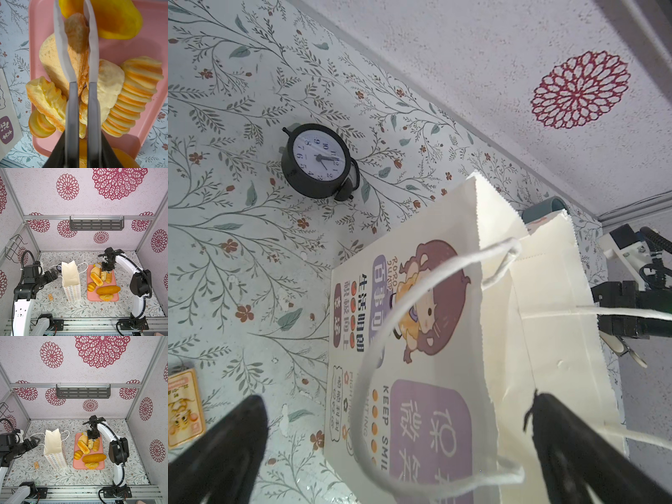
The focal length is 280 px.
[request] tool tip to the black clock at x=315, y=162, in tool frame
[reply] Left 4.4 inches, then up 0.7 inches, then forward 12.7 inches
